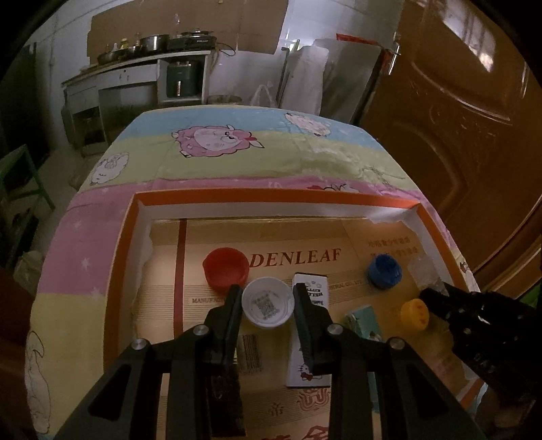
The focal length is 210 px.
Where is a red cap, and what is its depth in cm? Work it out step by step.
Pixel: (225, 269)
Opposite edges: (206, 280), (247, 258)
Size in pixels = √((247 − 206)² + (280 − 258)²) = 47 px
Physical size ≈ 3.1 cm
Distance = focal length × physical size ÷ size in pixels = 210 × 3.1 ÷ 47 = 13.9 cm
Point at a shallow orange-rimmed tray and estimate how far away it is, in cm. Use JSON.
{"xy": [271, 195], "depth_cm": 16.4}
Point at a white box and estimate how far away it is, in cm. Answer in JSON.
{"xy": [296, 361], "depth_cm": 10.1}
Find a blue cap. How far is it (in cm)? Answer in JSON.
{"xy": [385, 271], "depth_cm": 15.1}
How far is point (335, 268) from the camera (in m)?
0.160
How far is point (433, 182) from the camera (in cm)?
49.6
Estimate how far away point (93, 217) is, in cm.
14.8
